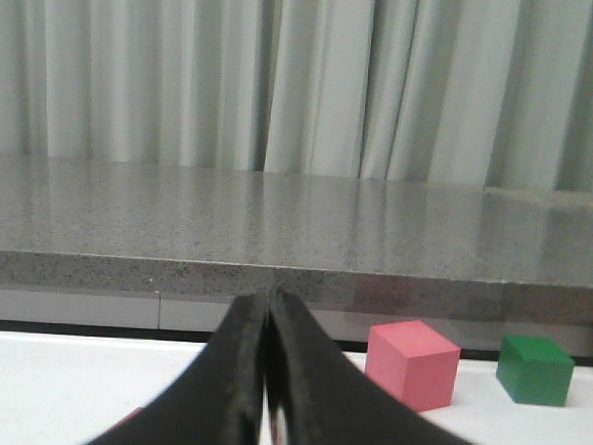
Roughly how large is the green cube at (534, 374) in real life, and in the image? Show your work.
True span ≈ 6.8 cm
Edges: (531, 404), (538, 336)
Span in pixels = √((538 − 531)² + (404 − 336)²) = 68 px
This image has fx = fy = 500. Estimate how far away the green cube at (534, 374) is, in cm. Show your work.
Depth = focal length × true span / span in pixels = 500 × 6.8 / 68 = 50.0 cm
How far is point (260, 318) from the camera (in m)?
0.11
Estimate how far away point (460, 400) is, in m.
0.49
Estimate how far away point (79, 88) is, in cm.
115.9
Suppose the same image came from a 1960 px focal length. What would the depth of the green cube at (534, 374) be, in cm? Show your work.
Depth = focal length × true span / span in pixels = 1960 × 6.8 / 68 = 196.0 cm
